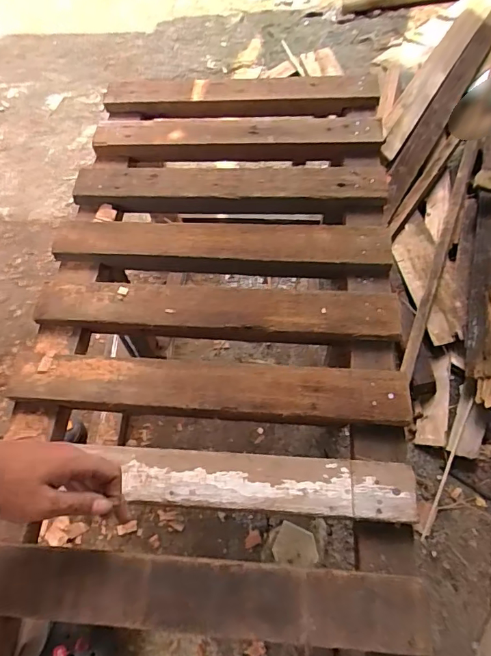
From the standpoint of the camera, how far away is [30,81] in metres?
1.521

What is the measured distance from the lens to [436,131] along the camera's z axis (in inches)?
45.76

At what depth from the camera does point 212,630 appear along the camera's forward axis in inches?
16.79

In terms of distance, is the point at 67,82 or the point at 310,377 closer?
the point at 310,377

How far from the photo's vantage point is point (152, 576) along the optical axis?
1.470 feet

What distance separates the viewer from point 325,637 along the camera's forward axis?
0.418 meters

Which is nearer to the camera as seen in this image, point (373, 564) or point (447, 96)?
point (373, 564)

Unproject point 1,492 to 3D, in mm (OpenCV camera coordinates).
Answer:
(-192, 128, 366)

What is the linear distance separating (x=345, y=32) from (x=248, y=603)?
1753 millimetres

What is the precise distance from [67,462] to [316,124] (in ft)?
1.944

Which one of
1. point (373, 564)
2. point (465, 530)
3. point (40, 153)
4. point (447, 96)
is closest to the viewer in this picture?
point (373, 564)

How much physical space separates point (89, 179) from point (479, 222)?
0.821 meters

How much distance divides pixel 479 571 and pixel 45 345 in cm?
78.3

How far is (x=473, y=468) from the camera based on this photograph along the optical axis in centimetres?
87.8

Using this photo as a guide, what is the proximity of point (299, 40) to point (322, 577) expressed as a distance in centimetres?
171.0

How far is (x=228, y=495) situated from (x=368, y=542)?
0.146m

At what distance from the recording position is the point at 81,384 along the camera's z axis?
1.782 ft

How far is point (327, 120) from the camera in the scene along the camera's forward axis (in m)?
0.712

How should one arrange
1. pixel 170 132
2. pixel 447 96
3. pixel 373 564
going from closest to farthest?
pixel 373 564 → pixel 170 132 → pixel 447 96

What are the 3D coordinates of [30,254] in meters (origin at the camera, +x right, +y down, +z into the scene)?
(-0.553, -0.190, 1.183)

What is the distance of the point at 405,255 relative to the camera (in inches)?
41.65

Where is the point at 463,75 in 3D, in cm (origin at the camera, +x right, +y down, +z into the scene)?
(60.2, -69.5, 126.8)

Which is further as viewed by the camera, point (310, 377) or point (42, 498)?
point (310, 377)
